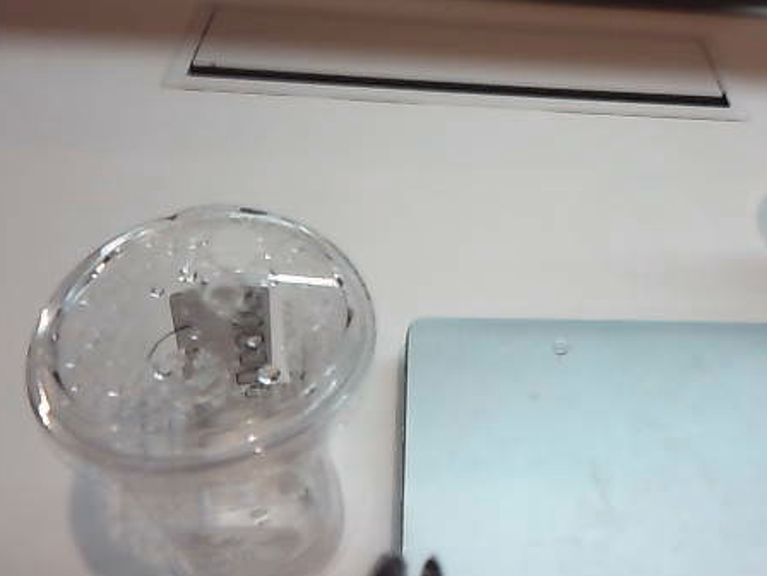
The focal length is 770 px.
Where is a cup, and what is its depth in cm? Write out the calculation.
Pixel: (201, 350)
Opposite edges: (28, 373), (330, 424)
Apparent size = sqrt((330 - 28)**2 + (424 - 373)**2) = 306 px
Real size ~ 7.9 cm
Distance from the camera = focal length * real size / apparent size = 770 * 7.9 / 306 = 19.9 cm
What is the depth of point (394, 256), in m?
0.418
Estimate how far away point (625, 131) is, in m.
0.522
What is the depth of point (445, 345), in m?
0.350
